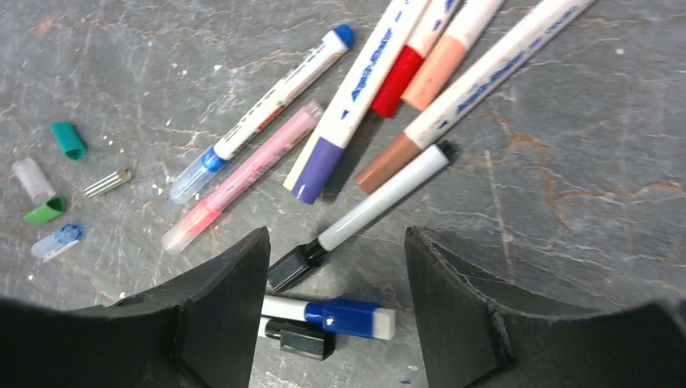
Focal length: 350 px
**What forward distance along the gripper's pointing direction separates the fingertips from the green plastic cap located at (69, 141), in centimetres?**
10.2 centimetres

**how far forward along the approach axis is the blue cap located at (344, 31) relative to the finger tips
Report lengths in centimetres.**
8.1 centimetres

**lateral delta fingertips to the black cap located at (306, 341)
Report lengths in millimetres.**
14 millimetres left

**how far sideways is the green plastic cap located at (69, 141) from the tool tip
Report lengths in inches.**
7.5 inches left

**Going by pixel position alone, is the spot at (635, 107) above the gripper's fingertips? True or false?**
true

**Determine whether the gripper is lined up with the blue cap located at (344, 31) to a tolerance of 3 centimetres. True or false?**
false

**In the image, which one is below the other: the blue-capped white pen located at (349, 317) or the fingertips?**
the blue-capped white pen located at (349, 317)

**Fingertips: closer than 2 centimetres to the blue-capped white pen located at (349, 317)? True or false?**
false

